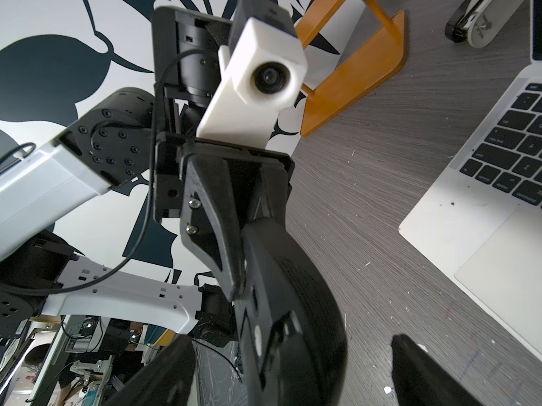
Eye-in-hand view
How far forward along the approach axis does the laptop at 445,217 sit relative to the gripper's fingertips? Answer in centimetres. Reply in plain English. The forward distance from the fingertips along the gripper's pointing direction to the laptop at 445,217 is 17.5 centimetres.
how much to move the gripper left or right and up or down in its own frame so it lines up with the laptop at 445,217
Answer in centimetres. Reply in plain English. The alignment correction needed for the laptop at 445,217 in the tool frame is 16.8 centimetres right and 3.8 centimetres down.
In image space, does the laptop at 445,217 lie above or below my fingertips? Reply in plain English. In the picture, the laptop at 445,217 is above the fingertips.
